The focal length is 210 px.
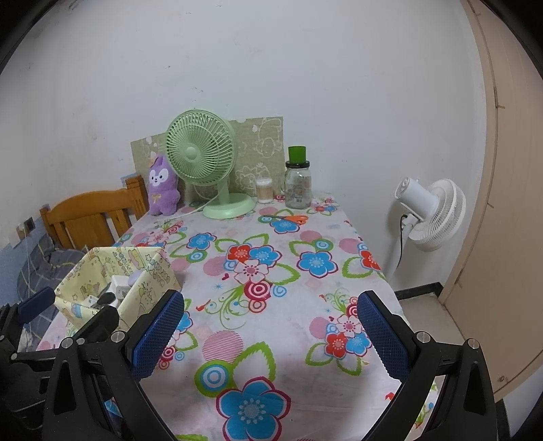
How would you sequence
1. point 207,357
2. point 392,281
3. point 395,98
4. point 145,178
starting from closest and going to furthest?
point 207,357 → point 395,98 → point 145,178 → point 392,281

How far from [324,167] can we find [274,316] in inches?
22.71

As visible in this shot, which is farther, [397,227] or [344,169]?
[397,227]

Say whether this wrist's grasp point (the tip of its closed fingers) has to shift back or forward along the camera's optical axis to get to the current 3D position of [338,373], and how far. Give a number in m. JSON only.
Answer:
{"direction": "forward", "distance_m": 0.079}

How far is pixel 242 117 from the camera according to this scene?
0.62 m

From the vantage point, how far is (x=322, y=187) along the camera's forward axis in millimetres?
746

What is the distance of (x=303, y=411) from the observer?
0.17m

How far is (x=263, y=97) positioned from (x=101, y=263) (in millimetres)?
662

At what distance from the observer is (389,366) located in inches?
2.59

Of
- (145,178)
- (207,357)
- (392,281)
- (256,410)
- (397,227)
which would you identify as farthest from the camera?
(392,281)

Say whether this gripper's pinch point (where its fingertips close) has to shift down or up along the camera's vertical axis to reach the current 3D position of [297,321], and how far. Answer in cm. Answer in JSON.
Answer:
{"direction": "down", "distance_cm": 9.4}

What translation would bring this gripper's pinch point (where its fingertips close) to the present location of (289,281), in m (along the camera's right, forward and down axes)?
(0.035, 0.235, 0.050)

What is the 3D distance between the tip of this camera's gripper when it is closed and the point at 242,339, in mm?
184

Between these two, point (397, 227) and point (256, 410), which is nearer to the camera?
point (256, 410)

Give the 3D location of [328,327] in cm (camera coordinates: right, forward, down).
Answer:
(8.4, 27.0, 13.6)

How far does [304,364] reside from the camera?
226mm

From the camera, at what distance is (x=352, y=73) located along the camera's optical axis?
1.725ft

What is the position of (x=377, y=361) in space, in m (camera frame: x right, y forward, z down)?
(0.142, 0.210, 0.169)

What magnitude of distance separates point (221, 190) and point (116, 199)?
510 mm

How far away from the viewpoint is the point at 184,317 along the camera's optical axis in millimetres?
302

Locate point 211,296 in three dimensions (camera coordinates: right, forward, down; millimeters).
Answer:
(-100, 342, 111)

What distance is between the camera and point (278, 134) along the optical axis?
0.65 meters

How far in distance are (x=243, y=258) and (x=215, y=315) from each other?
15.2 centimetres

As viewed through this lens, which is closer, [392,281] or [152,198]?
[152,198]

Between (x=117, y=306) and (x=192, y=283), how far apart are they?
0.509 ft

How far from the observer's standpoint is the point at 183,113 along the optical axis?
442mm

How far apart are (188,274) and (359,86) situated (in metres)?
0.78
